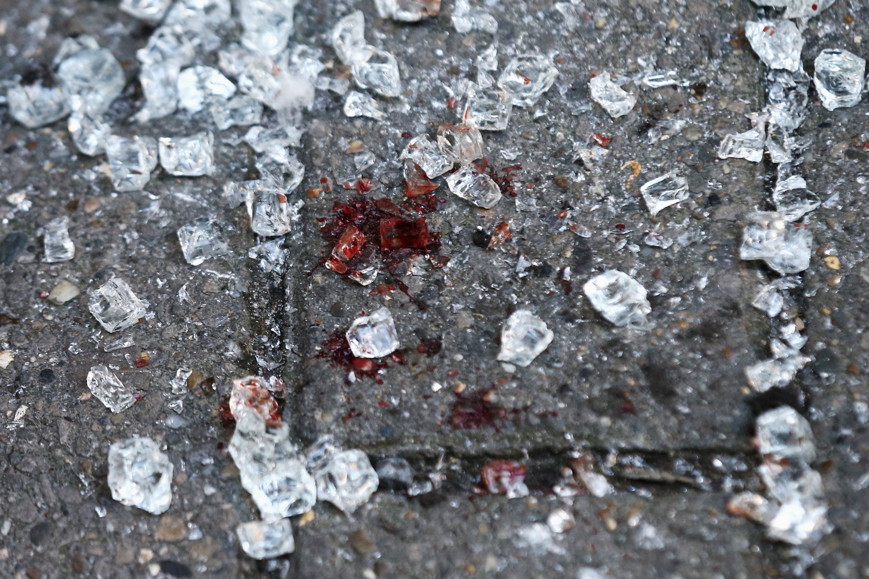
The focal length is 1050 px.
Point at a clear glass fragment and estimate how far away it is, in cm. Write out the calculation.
Position in the image: (140, 475)
Edge pixels: (121, 441), (162, 513)
Span in pixels = √((162 − 121)² + (513 − 441)²) = 83 px
Real span ≈ 1.5 cm
Distance = focal length × real span / span in pixels = 1050 × 1.5 / 83 = 19.0 cm
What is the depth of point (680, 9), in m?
0.233
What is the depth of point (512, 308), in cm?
20.2
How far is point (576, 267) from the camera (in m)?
0.206
